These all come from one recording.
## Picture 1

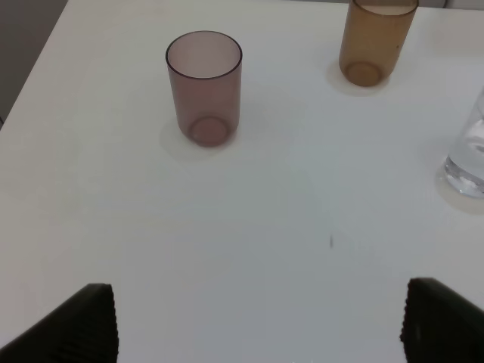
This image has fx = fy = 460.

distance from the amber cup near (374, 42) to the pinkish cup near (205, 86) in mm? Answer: 192mm
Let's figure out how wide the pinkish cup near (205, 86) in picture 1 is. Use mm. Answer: 60mm
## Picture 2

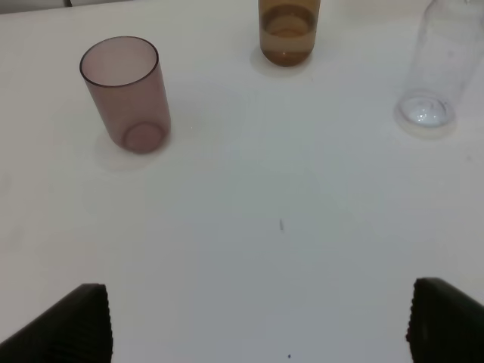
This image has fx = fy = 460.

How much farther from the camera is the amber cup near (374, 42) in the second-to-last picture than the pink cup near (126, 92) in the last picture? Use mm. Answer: 90mm
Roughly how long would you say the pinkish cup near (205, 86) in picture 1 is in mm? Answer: 104mm
